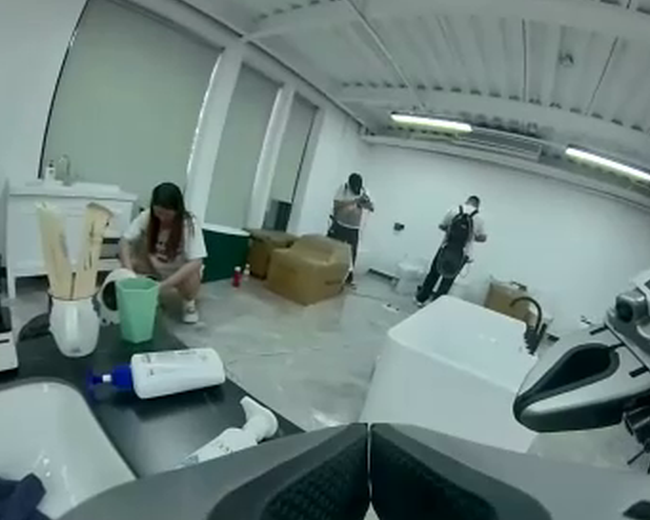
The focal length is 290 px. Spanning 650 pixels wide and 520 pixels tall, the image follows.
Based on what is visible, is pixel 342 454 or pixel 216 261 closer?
pixel 342 454

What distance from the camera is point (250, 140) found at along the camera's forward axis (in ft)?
12.220

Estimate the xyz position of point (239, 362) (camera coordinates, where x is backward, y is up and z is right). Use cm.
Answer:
(-172.9, -63.8, -54.9)

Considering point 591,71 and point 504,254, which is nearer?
point 591,71

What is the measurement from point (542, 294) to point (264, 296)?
147.49 inches

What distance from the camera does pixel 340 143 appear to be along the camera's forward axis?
4.883 metres

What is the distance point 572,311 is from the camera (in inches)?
123.93

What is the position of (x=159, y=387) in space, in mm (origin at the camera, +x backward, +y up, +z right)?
(-312, -150, -205)

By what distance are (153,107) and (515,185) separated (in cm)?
467.8

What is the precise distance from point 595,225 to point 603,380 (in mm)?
4604

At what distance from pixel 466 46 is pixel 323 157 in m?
2.802

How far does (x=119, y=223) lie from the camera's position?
2.237 meters

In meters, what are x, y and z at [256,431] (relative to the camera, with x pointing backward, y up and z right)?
(-0.277, -0.181, -0.077)

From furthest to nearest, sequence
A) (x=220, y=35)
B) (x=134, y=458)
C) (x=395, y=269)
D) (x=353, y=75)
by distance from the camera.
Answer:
(x=395, y=269), (x=353, y=75), (x=220, y=35), (x=134, y=458)

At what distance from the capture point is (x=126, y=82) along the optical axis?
7.666ft

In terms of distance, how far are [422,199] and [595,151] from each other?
2.582m

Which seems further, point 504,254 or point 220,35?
point 504,254

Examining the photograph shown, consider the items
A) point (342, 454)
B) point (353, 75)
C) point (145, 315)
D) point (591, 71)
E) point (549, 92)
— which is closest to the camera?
point (342, 454)

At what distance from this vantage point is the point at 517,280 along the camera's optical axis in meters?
3.614

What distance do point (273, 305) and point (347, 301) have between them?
101.6 cm

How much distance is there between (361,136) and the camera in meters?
5.025

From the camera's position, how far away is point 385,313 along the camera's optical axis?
3300mm

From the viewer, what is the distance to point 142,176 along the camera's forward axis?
2792 mm
